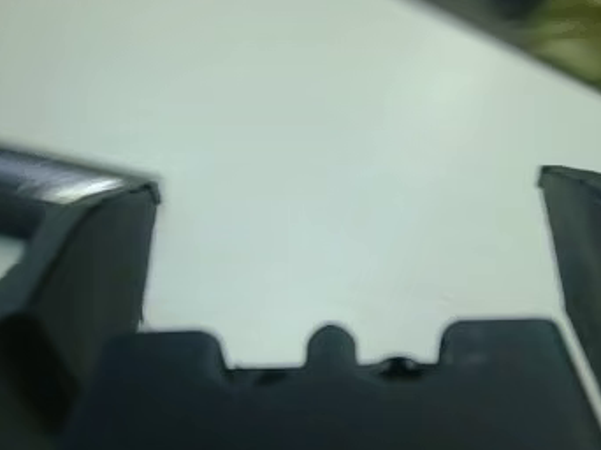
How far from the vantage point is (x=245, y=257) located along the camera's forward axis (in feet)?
1.052

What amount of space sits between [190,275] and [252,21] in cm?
41.3

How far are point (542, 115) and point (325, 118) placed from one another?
0.742ft

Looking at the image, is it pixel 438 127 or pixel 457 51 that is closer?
pixel 438 127

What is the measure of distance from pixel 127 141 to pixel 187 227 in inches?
4.37

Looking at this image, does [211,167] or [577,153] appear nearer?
[211,167]

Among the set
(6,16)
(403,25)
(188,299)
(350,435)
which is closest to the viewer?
(350,435)

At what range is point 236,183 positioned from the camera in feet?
1.234

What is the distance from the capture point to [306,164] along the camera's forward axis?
0.403 metres

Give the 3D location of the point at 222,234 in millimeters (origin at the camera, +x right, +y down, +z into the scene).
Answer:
(-49, 6, 334)

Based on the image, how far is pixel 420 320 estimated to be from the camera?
29.1 cm

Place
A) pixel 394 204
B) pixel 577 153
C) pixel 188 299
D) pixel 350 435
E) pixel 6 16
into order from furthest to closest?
1. pixel 6 16
2. pixel 577 153
3. pixel 394 204
4. pixel 188 299
5. pixel 350 435

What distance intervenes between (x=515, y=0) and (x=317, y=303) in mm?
3274

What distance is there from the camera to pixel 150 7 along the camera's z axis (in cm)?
62.1

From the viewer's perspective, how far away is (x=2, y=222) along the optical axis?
1.006 feet

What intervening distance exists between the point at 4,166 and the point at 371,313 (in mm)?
231

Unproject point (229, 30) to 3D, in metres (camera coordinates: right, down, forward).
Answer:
(-0.080, -0.220, 0.592)

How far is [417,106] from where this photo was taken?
1.621ft

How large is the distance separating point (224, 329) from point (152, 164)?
0.160m

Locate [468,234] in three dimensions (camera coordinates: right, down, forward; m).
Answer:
(0.116, 0.007, 0.352)

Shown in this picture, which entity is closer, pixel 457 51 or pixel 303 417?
pixel 303 417

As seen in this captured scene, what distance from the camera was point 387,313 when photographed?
0.293 metres

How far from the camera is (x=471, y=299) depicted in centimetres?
30.6
